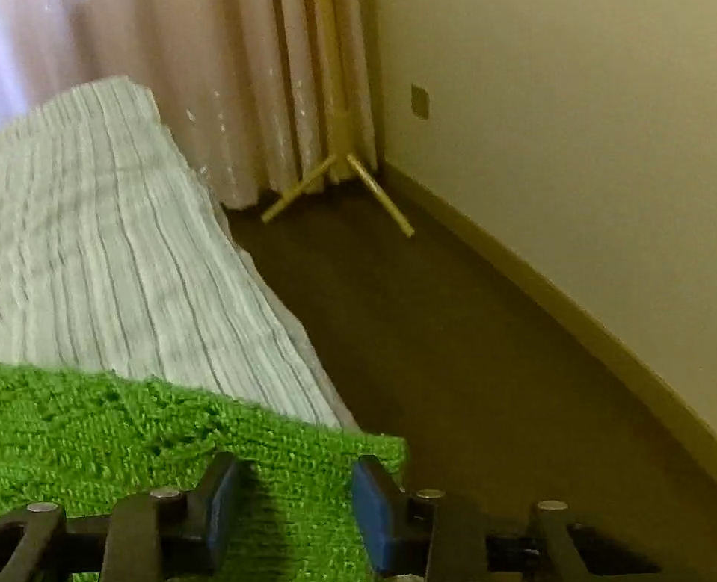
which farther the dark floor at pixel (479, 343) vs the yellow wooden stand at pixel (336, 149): The yellow wooden stand.
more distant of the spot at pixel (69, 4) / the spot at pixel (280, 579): The spot at pixel (69, 4).
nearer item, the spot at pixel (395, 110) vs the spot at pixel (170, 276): The spot at pixel (170, 276).
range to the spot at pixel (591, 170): 1.096 metres.
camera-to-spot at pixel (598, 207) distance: 1.109 metres.
